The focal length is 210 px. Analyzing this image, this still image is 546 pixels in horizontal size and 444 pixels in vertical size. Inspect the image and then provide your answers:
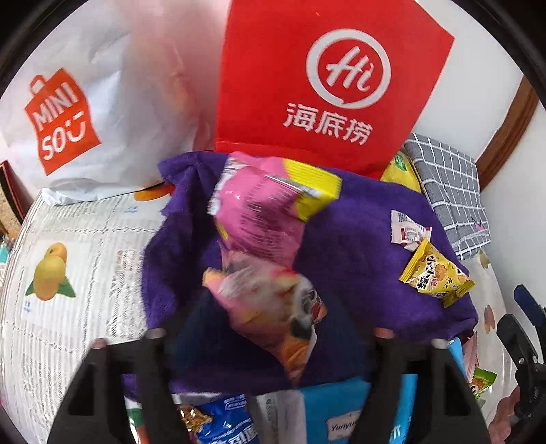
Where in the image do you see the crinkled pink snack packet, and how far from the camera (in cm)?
(273, 311), 10.3 cm

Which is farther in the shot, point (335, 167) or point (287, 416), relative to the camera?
point (335, 167)

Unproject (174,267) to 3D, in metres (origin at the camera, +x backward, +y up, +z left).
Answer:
(-0.124, -0.019, 0.061)

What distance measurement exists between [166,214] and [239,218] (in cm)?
5.9

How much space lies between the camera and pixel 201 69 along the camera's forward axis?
19.3 cm

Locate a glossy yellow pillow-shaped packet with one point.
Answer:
(433, 273)

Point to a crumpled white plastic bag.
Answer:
(92, 102)

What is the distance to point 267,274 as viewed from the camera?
0.111m

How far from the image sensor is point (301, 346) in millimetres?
99

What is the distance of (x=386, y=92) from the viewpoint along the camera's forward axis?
14.8 centimetres

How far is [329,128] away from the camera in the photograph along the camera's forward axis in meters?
0.190

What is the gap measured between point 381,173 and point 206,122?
0.246 meters

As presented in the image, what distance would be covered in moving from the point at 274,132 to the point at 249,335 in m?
0.182

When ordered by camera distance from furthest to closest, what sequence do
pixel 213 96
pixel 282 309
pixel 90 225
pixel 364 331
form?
pixel 213 96, pixel 90 225, pixel 282 309, pixel 364 331

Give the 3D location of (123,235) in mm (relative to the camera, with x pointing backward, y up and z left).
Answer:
(-165, 2, 139)

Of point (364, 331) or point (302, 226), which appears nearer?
point (364, 331)

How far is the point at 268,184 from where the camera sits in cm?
13.5

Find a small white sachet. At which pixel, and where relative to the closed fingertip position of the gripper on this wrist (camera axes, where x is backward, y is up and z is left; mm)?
(406, 231), offset (-97, 43, -176)

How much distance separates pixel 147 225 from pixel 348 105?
0.227 meters

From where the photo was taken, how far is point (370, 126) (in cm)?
18.4

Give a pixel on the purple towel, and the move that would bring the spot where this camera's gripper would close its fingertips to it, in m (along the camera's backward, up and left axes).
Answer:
(358, 246), offset (-0.083, 0.025, -0.097)

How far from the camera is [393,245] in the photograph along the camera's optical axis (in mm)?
225
